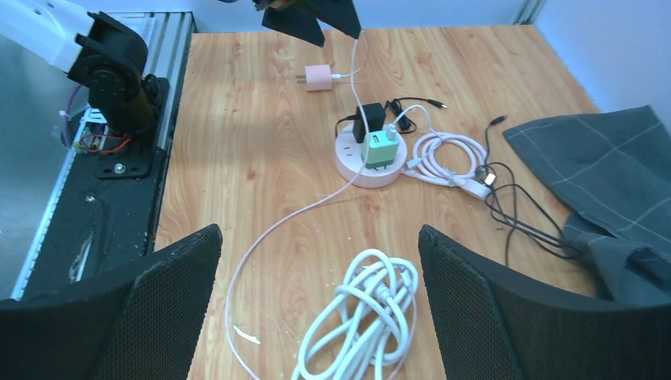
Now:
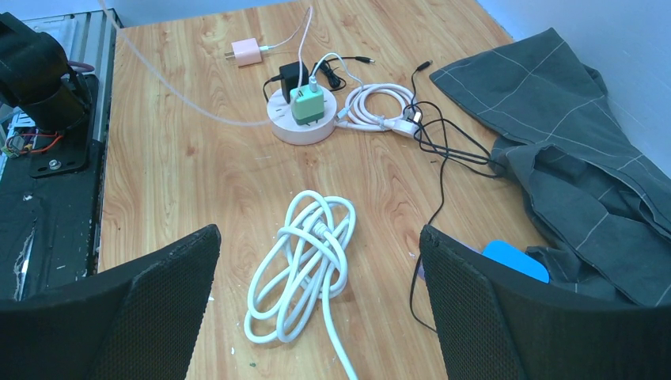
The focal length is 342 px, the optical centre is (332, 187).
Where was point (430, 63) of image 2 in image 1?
[504, 118]
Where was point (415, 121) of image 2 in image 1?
[487, 184]
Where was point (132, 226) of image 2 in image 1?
hidden
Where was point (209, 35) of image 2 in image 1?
[281, 52]
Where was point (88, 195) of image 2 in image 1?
[146, 206]
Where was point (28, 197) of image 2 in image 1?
[91, 198]
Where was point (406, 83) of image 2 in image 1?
[478, 137]
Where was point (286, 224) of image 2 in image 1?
[346, 280]
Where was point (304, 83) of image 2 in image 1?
[381, 128]
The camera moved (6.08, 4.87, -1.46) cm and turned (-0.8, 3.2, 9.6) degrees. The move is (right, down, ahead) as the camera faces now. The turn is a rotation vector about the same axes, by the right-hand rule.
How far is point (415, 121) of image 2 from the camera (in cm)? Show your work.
Same point in image 1: (487, 184)
Lens distortion: small
Corrected for the turn = (487, 184) rotated by (0.8, -3.2, -9.6) degrees = (462, 156)
Parallax in x = 462 - 415 = 47 px
Pixels from centre = 462 - 332 = 130 px
Depth = (focal length · move right - pixels from centre · move ahead) / parallax = (342 · 6.08 - 130 · (-1.46)) / 47 = (2079.36 - (-189.8)) / 47 = 2269.16 / 47 = 48.3 cm
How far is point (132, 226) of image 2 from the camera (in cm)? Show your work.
Same point in image 1: hidden, so can't triangulate
Depth by eye ≈ 41.5 cm
